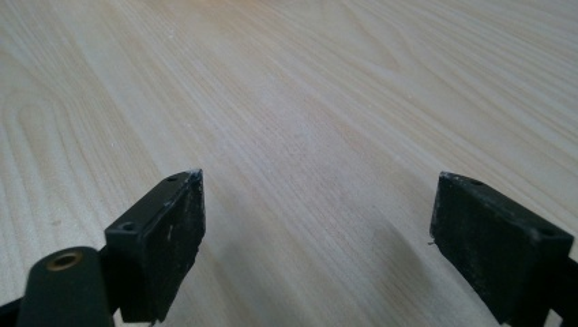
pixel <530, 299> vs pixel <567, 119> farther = pixel <567, 119>
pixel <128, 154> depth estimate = 13 cm
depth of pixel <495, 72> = 16 cm
